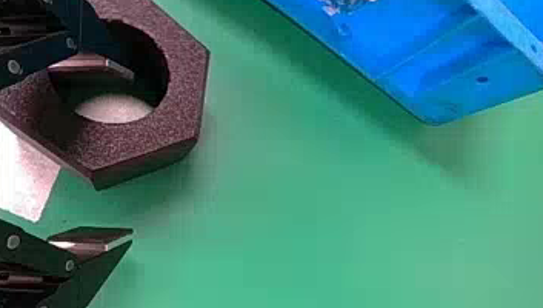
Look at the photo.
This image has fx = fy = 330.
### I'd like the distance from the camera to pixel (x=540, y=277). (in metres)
I'd estimate 0.315 metres.

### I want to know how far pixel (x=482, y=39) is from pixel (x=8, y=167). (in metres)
My estimate is 0.283 metres.

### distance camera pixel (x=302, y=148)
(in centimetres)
Close to 24.3 centimetres.

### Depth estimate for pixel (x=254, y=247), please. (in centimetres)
Maybe 21.5 centimetres.

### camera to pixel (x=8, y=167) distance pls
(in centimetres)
About 17.2 centimetres.

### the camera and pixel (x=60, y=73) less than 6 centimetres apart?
No.

